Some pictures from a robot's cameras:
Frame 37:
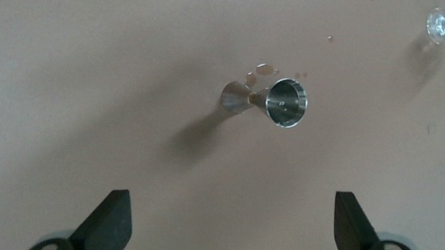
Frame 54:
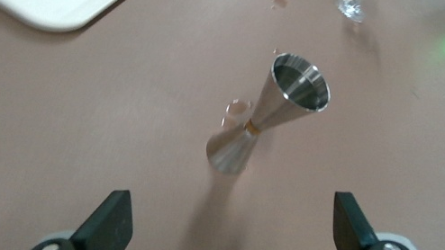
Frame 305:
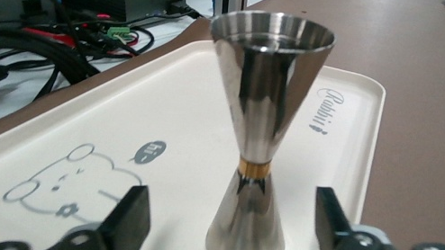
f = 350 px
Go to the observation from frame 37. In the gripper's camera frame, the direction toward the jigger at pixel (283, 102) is up.
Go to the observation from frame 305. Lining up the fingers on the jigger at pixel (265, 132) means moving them 1.5cm to the right and 4.5cm up.
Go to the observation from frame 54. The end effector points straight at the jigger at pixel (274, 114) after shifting 2.4cm to the right and 3.3cm up.
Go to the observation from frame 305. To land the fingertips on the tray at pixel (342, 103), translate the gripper 9.3cm to the right, 2.6cm up and 17.0cm forward.
